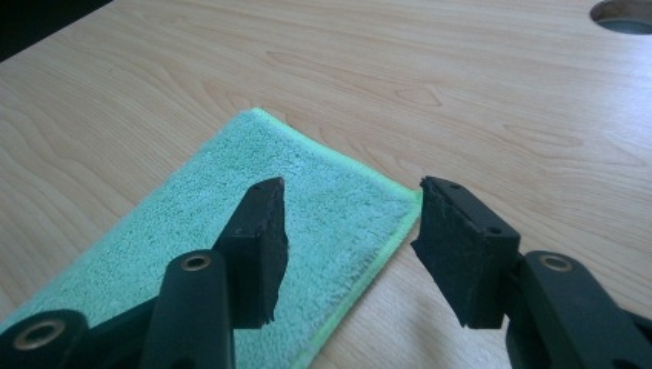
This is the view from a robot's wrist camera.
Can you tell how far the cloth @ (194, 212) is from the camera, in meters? 0.181 m
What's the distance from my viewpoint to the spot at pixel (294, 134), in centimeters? 19.9 cm
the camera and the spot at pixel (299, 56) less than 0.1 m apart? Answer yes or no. no
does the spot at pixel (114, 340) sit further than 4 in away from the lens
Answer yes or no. no
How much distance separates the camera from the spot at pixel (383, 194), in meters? 0.165 m
